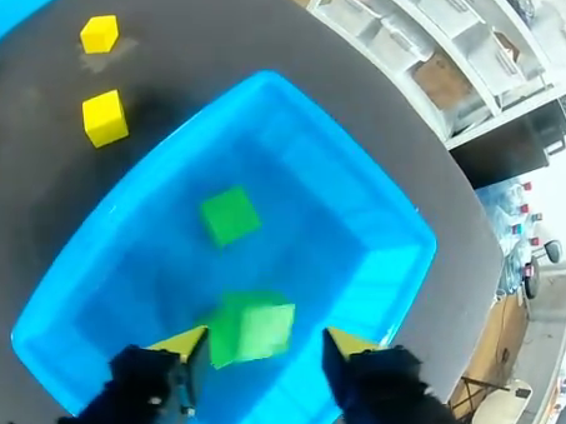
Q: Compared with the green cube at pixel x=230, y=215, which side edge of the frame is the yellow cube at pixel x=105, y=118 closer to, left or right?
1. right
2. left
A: 2.
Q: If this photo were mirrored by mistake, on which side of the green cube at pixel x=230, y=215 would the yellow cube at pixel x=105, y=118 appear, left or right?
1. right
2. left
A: 1.
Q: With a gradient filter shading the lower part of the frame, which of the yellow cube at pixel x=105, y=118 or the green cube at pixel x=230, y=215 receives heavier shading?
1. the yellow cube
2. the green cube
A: 2.
